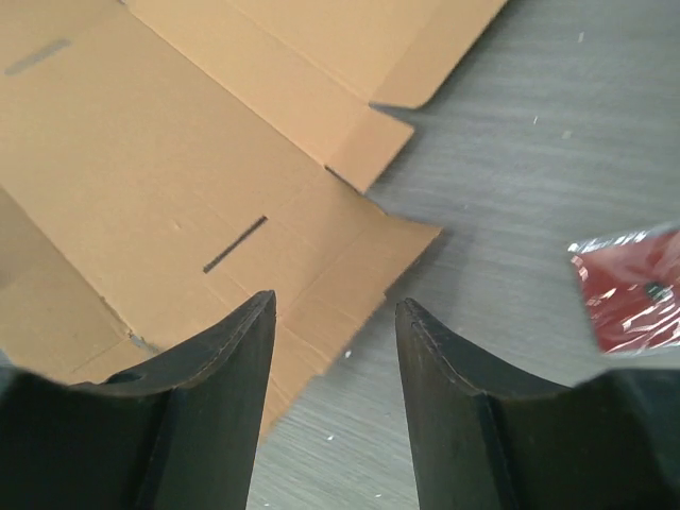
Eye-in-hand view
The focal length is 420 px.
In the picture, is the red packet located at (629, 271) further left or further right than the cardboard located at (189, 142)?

right

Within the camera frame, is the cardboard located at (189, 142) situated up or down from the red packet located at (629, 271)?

up

